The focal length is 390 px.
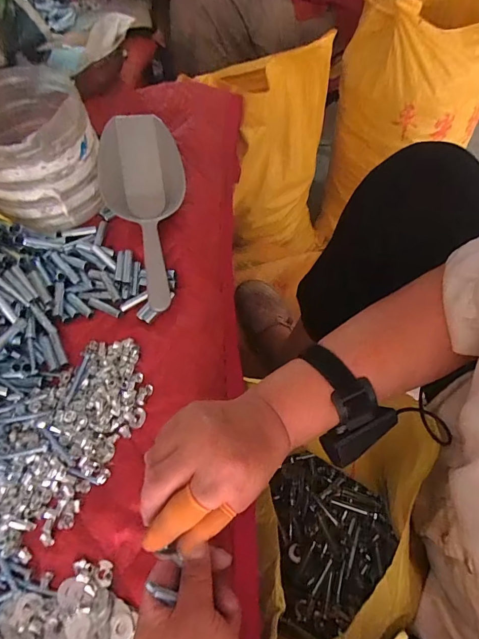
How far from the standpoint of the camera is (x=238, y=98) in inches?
26.54

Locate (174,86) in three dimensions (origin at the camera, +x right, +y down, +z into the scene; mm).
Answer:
(-107, -383, 644)

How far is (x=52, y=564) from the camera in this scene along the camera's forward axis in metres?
0.354

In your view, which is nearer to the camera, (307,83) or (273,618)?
(273,618)

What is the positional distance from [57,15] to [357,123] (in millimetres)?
637

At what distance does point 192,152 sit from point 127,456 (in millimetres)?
456

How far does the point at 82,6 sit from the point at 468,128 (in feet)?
2.723

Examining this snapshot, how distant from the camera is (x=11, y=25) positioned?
2.067 feet

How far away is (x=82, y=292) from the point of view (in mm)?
488

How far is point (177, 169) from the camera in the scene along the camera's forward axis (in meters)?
0.549

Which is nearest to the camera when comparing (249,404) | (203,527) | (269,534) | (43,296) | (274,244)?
(203,527)

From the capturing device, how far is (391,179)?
0.461 m

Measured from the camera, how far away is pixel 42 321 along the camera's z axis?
1.536 feet

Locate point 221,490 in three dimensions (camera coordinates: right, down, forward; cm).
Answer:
(-1.2, 11.5, 26.1)

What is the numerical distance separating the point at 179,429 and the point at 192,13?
86.6 cm

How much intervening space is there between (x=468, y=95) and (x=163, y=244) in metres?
0.632

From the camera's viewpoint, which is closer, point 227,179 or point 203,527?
point 203,527

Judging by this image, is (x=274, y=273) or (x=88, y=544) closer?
(x=88, y=544)

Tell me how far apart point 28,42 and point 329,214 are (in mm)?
702

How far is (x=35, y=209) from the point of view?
47.7 centimetres

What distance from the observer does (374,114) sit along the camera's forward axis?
75.2 cm

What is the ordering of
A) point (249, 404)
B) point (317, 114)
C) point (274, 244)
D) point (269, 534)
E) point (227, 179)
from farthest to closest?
1. point (274, 244)
2. point (317, 114)
3. point (227, 179)
4. point (269, 534)
5. point (249, 404)

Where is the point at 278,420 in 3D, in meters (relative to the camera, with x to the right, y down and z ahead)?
(0.031, 0.082, 0.316)
